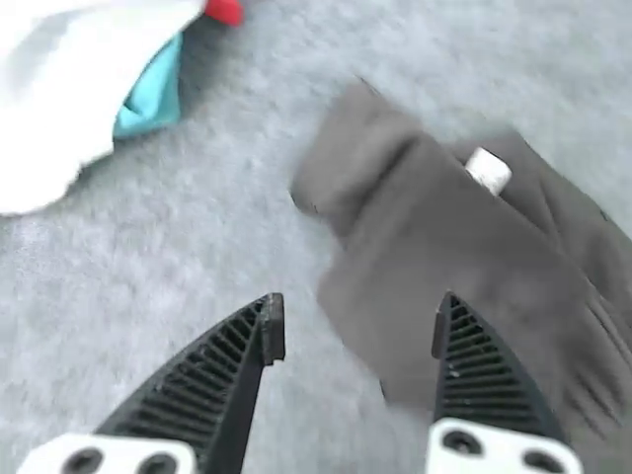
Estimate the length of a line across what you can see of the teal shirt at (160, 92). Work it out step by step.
Physical size ≈ 2.1 cm
Edges: (138, 80), (180, 103)
Size in pixels = sqrt((180 - 138)^2 + (103 - 80)^2) = 48 px
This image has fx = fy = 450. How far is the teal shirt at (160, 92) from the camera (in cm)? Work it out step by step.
Distance from the camera = focal length * physical size / size in pixels = 450 * 2.1 / 48 = 19.7 cm
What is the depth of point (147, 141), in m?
0.214
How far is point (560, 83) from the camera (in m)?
0.219
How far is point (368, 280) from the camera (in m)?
0.230
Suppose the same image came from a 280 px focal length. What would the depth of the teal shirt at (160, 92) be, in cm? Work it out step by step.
Distance from the camera = focal length * physical size / size in pixels = 280 * 2.1 / 48 = 12.2 cm
